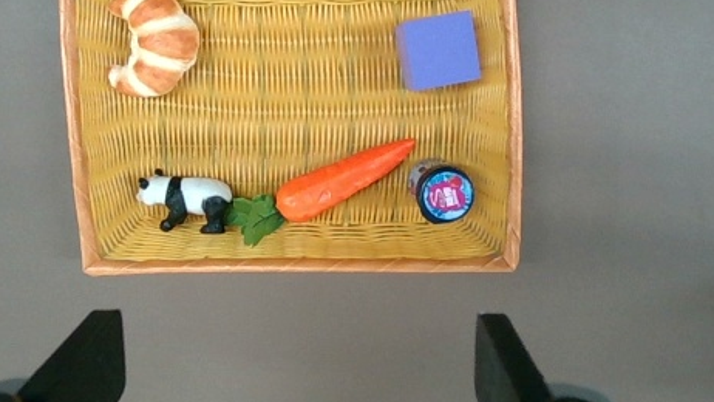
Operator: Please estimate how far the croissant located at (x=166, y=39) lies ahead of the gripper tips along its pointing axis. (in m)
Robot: 0.377 m
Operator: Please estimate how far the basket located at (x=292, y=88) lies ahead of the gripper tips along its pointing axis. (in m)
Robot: 0.427 m
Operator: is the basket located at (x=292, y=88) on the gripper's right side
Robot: no
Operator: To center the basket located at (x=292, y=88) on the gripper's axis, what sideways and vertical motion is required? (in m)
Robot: left by 0.034 m / up by 0.058 m
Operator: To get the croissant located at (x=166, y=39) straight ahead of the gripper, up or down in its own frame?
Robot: up
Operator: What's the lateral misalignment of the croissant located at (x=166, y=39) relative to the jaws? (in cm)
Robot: left by 14.2 cm
